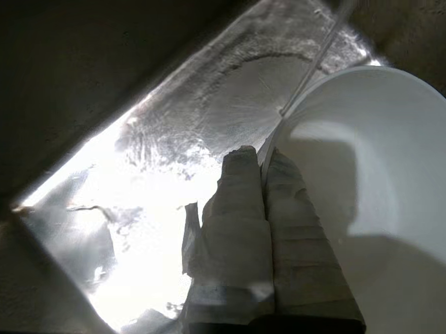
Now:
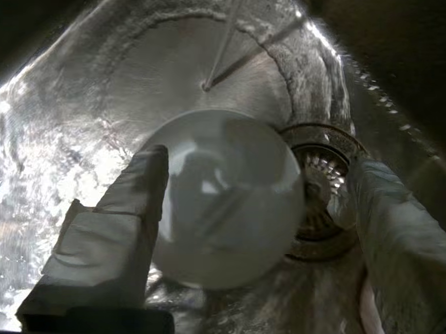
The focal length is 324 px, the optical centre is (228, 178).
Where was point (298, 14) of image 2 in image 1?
[364, 54]
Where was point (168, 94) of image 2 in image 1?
[252, 116]
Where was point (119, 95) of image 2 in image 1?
[213, 116]
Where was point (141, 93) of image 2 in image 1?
[230, 115]
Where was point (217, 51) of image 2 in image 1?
[293, 83]
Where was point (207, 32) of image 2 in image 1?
[286, 68]
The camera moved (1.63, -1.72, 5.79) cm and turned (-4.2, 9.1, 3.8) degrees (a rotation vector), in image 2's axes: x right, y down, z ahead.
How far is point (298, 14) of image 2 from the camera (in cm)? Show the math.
Same point in image 1: (364, 54)
Lens distortion: small
Corrected for the turn = (364, 54) rotated by (4.2, -9.1, -3.8) degrees = (301, 26)
Disparity in y = 26 - 14 = 12 px
Pixels from centre = 26 - 178 = -152 px
Depth = (focal length * move down - pixels from centre * move ahead) / disparity = (324 * (-1.72) - (-152) * 5.79) / 12 = (-557.28 - (-880.08)) / 12 = 322.8 / 12 = 26.9 cm
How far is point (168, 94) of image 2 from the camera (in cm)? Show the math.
Same point in image 1: (252, 116)
Lens distortion: small
Corrected for the turn = (252, 116) rotated by (4.2, -9.1, -3.8) degrees = (195, 91)
Disparity in x = 195 - 168 = 27 px
Pixels from centre = 195 - 228 = -33 px
Depth = (focal length * move right - pixels from centre * move ahead) / disparity = (324 * 1.63 - (-33) * 5.79) / 27 = (528.12 - (-191.07)) / 27 = 719.19 / 27 = 26.6 cm
